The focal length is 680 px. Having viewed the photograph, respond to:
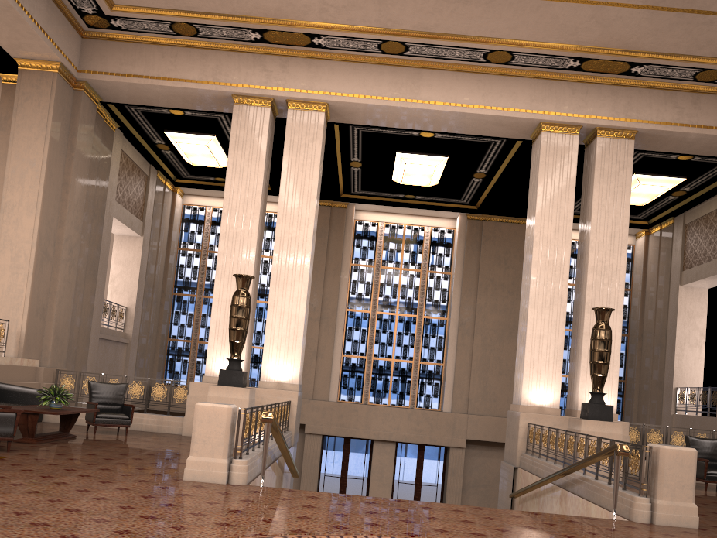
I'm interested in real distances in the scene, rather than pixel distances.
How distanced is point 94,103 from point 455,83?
6987 mm

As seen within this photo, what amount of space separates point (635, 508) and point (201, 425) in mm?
4592

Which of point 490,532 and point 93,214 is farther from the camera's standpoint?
point 93,214

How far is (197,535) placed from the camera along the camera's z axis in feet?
14.8

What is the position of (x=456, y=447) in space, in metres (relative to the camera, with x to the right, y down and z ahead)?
(2.68, 4.85, 18.21)

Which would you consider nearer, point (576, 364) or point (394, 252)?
point (576, 364)

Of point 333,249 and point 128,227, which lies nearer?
point 128,227

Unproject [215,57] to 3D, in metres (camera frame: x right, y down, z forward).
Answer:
(-2.65, -3.88, 13.13)

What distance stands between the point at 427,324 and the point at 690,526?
13160 mm

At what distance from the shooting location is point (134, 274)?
17.4 meters

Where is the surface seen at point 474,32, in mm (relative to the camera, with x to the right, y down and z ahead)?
(1971, -3990, 12106)

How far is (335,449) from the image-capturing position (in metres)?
18.7

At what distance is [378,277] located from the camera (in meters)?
20.0

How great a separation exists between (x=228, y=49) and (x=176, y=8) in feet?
3.96

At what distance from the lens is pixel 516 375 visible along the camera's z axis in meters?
12.8

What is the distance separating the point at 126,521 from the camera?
15.5ft

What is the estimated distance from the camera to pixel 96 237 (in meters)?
14.5

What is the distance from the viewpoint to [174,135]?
1581cm

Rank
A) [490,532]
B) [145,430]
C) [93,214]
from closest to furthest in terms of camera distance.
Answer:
[490,532], [145,430], [93,214]

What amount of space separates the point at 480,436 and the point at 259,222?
926 centimetres

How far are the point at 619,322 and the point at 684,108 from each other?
13.6 feet

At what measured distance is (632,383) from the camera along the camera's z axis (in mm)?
19063

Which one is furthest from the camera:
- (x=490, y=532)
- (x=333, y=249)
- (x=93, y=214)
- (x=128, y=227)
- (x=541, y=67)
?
(x=333, y=249)
